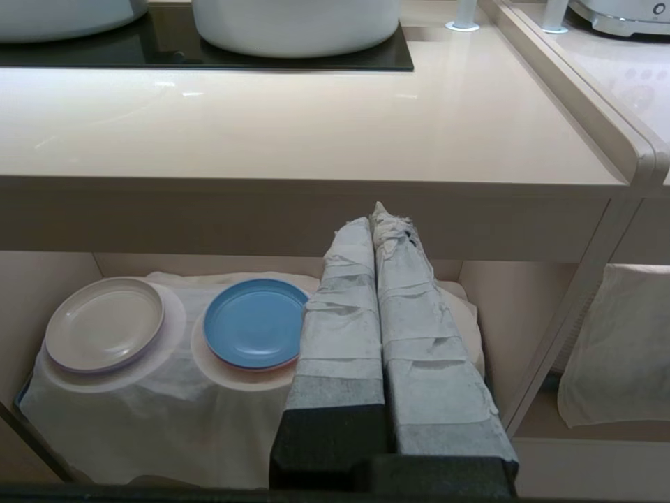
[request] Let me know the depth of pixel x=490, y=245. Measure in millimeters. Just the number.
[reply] 432
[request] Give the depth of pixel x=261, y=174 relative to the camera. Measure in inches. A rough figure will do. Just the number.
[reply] 15
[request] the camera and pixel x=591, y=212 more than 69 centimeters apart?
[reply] no
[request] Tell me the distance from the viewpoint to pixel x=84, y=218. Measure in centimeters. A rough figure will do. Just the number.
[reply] 42
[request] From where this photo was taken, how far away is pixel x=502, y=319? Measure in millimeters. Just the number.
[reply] 673
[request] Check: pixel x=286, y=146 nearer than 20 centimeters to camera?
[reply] no
